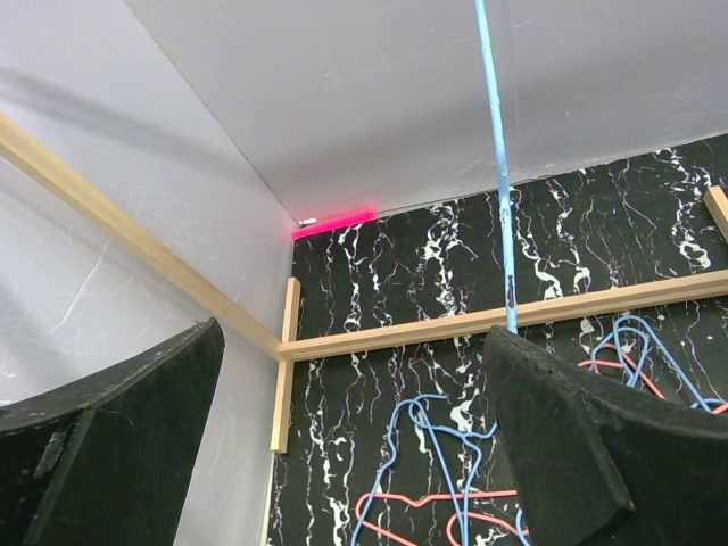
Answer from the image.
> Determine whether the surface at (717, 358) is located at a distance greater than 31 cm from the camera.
Yes
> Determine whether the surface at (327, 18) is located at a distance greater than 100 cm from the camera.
No
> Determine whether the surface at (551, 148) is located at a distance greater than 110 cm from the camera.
No
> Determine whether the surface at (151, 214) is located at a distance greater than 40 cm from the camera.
Yes
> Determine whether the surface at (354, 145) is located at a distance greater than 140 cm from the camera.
No
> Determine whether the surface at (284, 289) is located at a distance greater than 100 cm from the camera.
No
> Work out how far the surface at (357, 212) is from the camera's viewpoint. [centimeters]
78.9
